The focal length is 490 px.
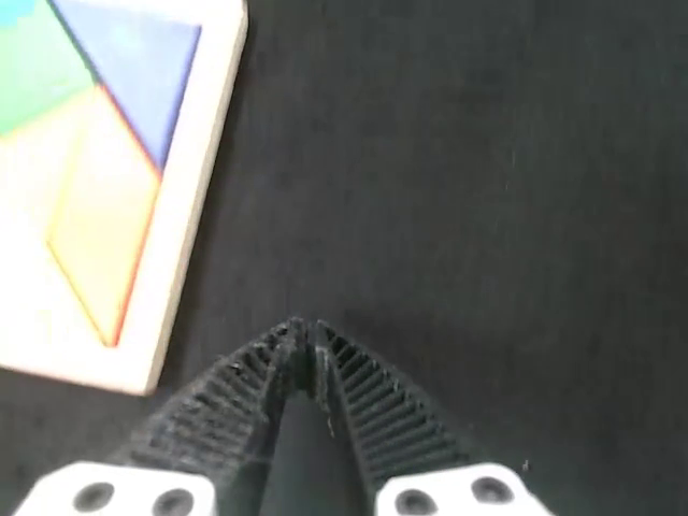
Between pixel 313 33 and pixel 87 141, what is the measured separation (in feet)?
0.240

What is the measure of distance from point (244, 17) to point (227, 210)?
5.8 centimetres

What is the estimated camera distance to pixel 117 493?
0.073 metres

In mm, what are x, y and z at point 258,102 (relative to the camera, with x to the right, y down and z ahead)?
(-24, -44, 146)

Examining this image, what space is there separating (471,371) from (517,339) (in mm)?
16

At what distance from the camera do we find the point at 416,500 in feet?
0.248

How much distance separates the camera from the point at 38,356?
0.134m

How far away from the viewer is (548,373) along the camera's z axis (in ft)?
0.459

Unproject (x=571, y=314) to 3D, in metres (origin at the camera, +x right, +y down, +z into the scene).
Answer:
(0.067, 0.019, 0.142)

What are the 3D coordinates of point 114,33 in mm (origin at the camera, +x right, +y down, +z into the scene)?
(-65, -63, 144)

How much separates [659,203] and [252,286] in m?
0.123

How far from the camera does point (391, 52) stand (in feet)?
0.486

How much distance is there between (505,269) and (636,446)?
0.062 meters

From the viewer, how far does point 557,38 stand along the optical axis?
0.149 m

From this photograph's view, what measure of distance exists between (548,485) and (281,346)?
8.7cm

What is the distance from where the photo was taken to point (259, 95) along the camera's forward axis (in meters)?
0.146

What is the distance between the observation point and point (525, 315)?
141mm

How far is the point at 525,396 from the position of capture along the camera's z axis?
0.139m
